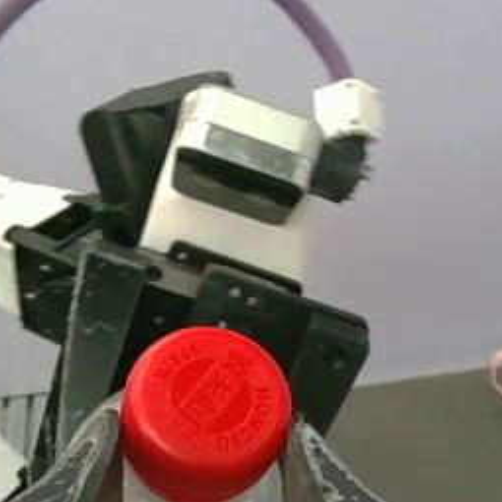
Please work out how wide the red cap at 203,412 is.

3.3 cm

